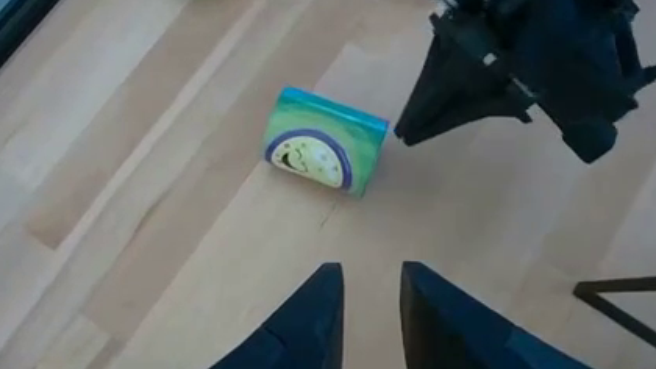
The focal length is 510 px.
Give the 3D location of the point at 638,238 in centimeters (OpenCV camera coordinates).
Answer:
(25.9, 4.5, 42.3)

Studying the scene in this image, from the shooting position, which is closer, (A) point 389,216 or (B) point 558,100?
(B) point 558,100

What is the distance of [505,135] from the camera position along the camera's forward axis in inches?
17.37

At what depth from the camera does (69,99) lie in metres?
0.439

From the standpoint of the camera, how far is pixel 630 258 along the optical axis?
0.418m

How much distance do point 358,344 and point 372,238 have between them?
0.280ft

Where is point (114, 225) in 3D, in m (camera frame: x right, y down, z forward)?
(-0.176, 0.034, 0.413)

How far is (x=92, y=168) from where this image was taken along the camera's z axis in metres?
0.425

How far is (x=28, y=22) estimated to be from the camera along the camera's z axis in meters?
0.449

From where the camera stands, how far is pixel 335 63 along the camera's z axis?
454 mm

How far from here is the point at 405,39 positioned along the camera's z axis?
0.461 m

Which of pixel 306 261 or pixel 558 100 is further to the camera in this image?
pixel 306 261

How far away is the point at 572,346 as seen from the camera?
1.313 ft

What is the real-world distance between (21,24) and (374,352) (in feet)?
1.362

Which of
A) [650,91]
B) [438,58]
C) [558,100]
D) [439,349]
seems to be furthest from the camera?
[650,91]

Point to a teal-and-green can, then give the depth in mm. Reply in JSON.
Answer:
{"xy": [324, 144], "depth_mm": 375}

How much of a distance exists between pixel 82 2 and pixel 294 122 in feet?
0.820

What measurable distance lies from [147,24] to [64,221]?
0.190 m
